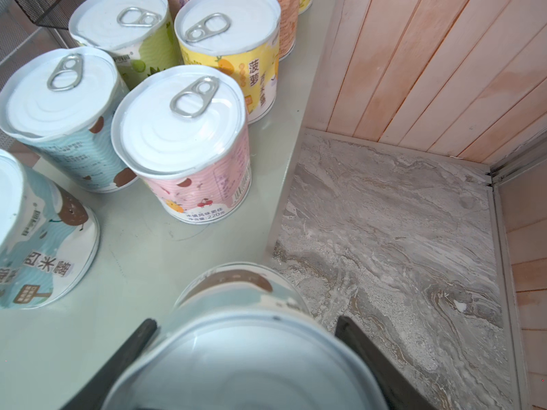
The surface at (449, 188) lies at roughly 24 in from the camera.
The offset in depth of the surface at (339, 84) relative to the surface at (147, 387) is 20 in.
The camera depth at the surface at (393, 119) is 24 in.
Relative to the camera, the surface at (262, 110) sits at a depth of 8 in.
The segment joining the surface at (262, 110) and the surface at (173, 341) has a length of 7 in.
